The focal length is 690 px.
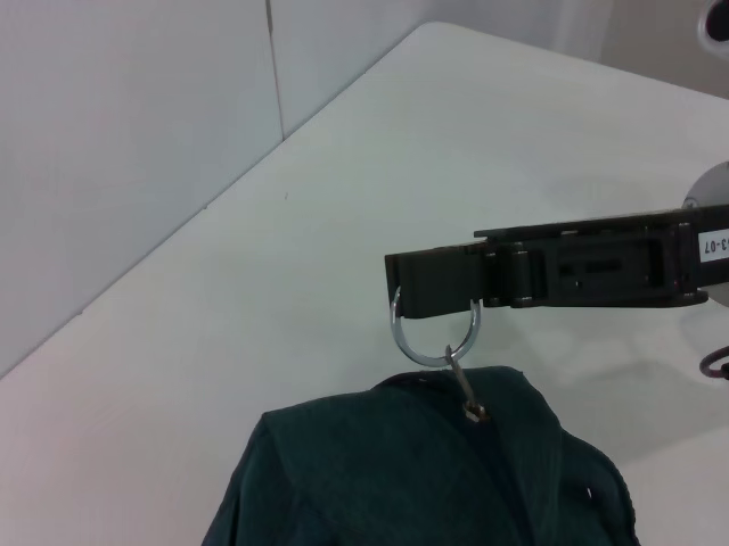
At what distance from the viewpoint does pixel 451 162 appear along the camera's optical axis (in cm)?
60.6

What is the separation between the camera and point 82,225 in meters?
0.459

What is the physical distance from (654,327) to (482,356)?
0.409ft

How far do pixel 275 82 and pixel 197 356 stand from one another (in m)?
0.241

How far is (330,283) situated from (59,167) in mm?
197

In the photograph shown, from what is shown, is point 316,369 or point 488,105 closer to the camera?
point 316,369

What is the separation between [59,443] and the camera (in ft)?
1.388

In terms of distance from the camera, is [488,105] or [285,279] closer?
[285,279]

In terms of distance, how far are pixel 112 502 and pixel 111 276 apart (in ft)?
0.558

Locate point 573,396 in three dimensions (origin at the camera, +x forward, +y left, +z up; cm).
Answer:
(44.4, -13.8, -7.7)

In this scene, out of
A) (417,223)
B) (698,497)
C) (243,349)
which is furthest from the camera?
(417,223)

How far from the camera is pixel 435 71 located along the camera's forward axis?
2.283ft

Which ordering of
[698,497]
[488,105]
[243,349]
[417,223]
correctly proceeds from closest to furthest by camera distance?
[698,497] < [243,349] < [417,223] < [488,105]

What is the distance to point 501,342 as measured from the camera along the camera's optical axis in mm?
474

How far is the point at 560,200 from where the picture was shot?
57.2 cm

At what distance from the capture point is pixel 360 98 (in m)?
0.663

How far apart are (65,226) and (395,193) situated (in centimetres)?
25.7

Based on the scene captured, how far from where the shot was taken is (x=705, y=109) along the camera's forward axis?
2.167ft

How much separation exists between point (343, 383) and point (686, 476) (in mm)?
212

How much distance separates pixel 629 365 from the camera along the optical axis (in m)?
0.462

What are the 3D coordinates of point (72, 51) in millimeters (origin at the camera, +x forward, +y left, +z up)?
(393, 160, 126)

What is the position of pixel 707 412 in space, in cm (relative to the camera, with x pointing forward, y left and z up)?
(43.9, -21.9, -8.6)

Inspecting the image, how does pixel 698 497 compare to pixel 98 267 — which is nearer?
pixel 698 497
